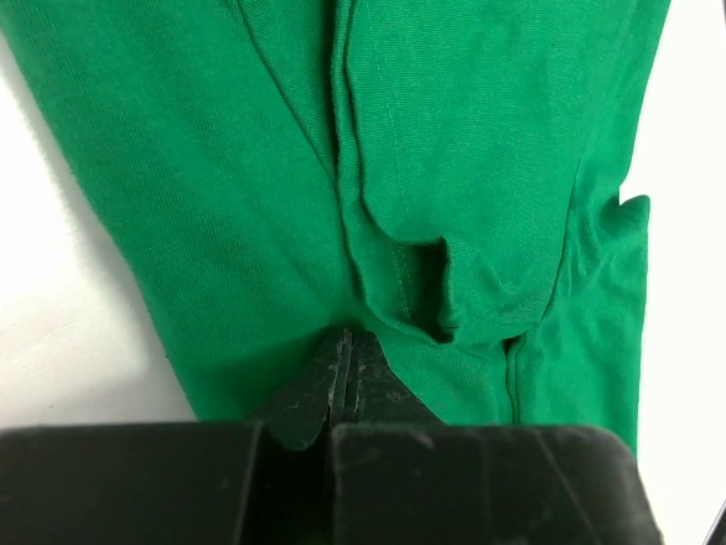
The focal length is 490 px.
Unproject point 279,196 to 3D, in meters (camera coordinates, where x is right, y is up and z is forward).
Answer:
(-0.021, 0.019, 0.123)

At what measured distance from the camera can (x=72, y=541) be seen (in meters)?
0.03

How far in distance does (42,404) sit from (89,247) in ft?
0.11

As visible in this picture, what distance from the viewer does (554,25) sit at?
164 millimetres

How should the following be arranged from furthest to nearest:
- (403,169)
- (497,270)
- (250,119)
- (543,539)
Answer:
(497,270) → (403,169) → (250,119) → (543,539)

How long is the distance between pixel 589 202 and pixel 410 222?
106 mm

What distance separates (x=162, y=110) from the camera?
103 mm

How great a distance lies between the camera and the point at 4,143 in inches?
3.57

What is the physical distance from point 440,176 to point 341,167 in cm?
3.5

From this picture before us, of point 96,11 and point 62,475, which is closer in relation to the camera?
point 62,475

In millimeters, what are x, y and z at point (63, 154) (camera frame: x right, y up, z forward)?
(-59, 23, 97)

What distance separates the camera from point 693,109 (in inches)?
11.33

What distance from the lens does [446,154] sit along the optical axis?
148mm

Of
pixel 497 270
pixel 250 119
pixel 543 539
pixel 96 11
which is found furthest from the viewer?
pixel 497 270

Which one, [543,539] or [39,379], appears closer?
[543,539]

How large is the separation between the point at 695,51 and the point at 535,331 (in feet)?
0.69

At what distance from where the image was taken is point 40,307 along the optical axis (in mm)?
99

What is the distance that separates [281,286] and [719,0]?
328 millimetres

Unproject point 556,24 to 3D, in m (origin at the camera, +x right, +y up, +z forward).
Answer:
(0.066, 0.085, 0.164)

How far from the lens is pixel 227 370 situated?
0.12 meters

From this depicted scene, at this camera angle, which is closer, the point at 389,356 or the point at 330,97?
the point at 330,97

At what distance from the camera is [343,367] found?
10.8 cm

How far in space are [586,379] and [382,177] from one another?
16.9cm
